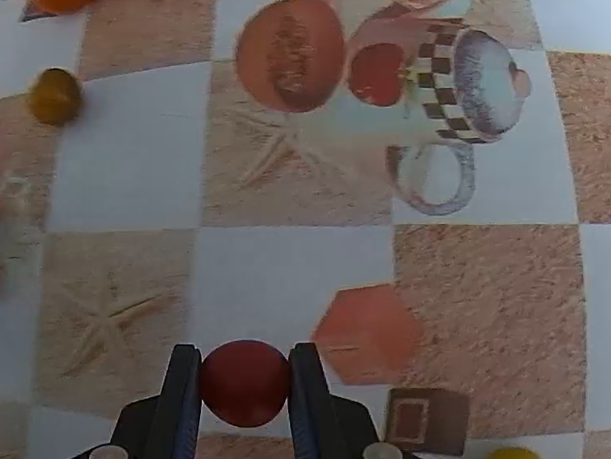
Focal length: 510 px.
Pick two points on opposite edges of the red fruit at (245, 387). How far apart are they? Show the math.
True span ~ 2.1 cm
Edge pixels: (245, 339), (245, 428)
Span in the image = 428 - 339 = 89 px
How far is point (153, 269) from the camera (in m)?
0.171
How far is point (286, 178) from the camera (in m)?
0.166
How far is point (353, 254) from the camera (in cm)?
15.5
